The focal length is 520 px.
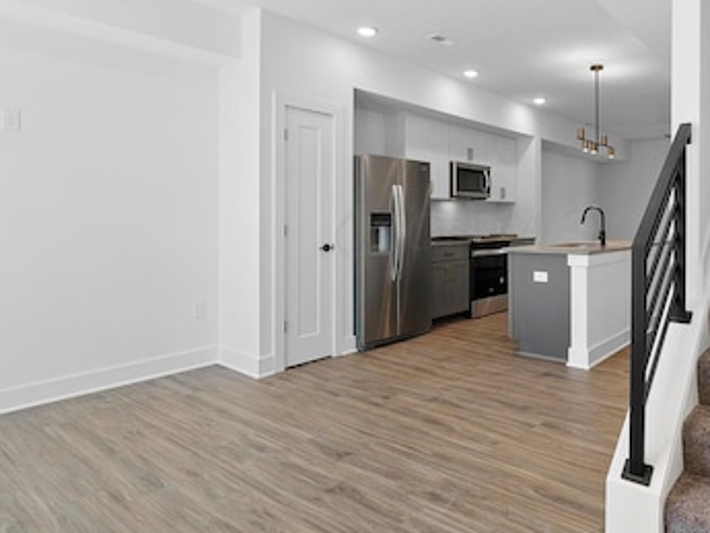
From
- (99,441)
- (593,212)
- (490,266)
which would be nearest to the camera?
(99,441)

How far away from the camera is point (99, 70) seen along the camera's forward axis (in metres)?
4.07

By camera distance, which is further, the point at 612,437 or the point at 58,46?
the point at 58,46

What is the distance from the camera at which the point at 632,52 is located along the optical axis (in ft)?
14.5

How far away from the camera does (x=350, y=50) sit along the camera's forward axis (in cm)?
466

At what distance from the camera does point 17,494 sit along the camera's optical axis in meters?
2.70

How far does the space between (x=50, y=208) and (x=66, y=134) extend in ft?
1.69

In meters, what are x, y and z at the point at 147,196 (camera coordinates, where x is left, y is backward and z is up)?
(1.49, -4.33, 0.56)

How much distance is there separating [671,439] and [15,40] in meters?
4.34

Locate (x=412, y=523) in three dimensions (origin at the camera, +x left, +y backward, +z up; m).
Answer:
(-0.25, -2.07, -0.99)

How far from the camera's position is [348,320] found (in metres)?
4.85

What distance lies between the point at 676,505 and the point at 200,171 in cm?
408

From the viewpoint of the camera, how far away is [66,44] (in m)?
3.93

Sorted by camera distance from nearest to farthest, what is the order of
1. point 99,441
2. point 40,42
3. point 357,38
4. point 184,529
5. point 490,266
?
point 184,529
point 99,441
point 40,42
point 357,38
point 490,266

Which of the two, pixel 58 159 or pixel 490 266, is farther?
pixel 490 266

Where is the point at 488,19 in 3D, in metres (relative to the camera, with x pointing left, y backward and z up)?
(-1.10, -3.91, 2.00)

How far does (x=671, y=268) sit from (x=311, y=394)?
8.31 feet

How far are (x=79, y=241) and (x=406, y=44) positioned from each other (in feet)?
9.95

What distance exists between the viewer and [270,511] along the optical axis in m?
2.30

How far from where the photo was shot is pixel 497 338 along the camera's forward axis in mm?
4977

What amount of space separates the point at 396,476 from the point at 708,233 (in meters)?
1.88

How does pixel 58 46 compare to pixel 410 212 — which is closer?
pixel 58 46

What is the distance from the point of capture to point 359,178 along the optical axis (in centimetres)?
481
